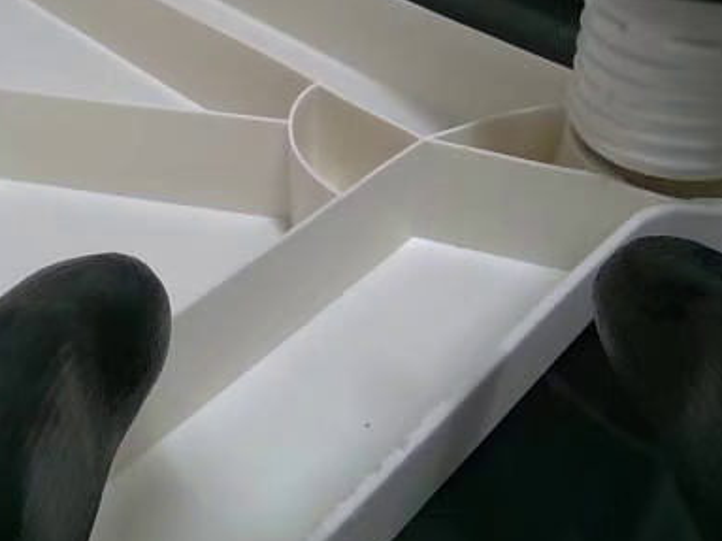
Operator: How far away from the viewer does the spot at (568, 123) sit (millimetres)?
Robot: ~173 mm
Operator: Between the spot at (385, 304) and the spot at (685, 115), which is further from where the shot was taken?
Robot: the spot at (385, 304)
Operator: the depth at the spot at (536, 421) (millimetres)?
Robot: ~159 mm
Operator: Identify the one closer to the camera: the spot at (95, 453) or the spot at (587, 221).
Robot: the spot at (95, 453)
